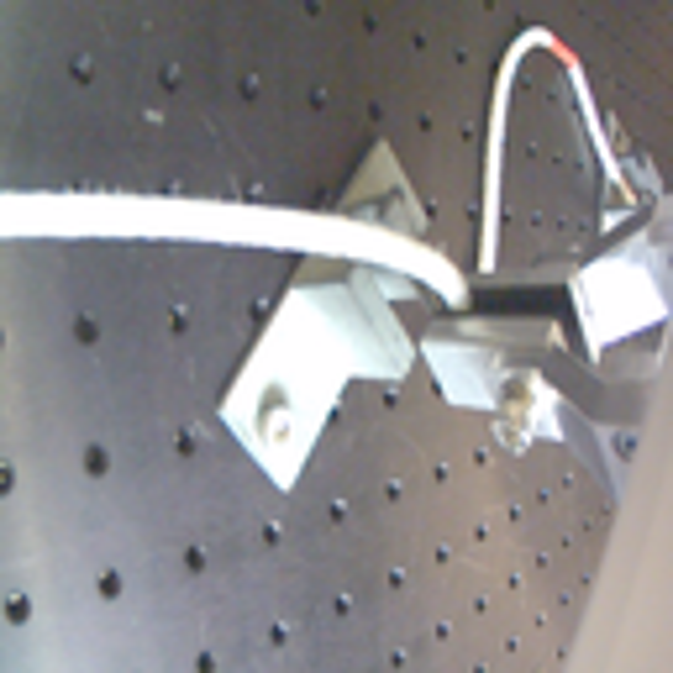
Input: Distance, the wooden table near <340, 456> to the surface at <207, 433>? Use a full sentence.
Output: I don't see the wooden table anywhere in the frame.
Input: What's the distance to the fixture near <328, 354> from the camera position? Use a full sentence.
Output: In this image, the depth of the fixture near <328, 354> is roughly 176 millimetres.
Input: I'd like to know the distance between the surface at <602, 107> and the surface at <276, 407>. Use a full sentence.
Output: The surface at <602, 107> and the surface at <276, 407> are 261 millimetres apart.
